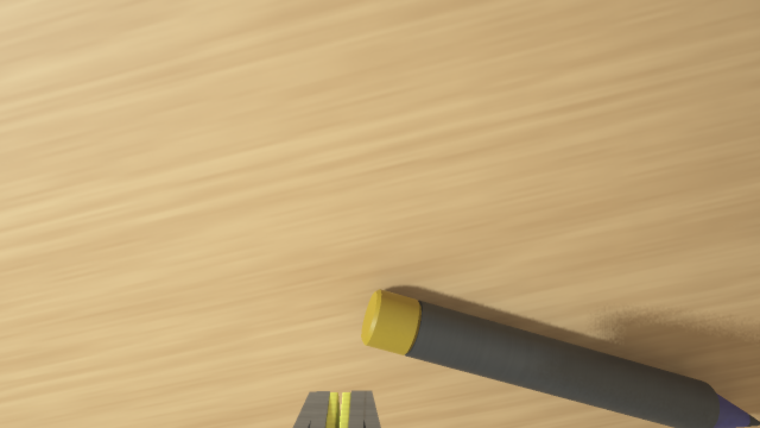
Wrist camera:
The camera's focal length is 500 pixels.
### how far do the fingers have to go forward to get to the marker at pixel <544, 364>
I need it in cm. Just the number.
3.8

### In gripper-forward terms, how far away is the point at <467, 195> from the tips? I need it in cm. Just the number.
5.3

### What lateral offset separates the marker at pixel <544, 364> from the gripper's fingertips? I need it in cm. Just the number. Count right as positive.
+5.3

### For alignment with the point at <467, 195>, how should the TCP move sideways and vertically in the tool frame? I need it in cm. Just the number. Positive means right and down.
(+3.0, -2.4)

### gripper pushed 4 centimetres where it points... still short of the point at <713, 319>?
Yes.

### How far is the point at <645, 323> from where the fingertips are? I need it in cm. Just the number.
10.4

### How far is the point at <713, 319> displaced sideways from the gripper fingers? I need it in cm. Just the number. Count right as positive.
+10.8

